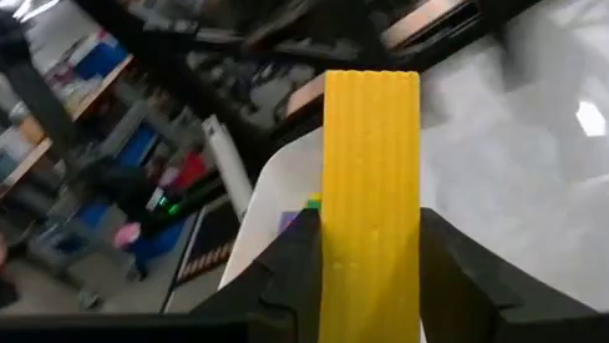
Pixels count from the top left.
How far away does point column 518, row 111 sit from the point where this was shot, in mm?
328 mm
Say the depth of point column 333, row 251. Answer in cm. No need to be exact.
9 cm
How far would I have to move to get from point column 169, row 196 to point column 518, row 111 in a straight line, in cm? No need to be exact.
53 cm
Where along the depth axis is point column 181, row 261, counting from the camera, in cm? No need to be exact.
244 cm
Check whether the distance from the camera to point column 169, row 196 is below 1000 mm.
Yes
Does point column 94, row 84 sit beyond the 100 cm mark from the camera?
Yes
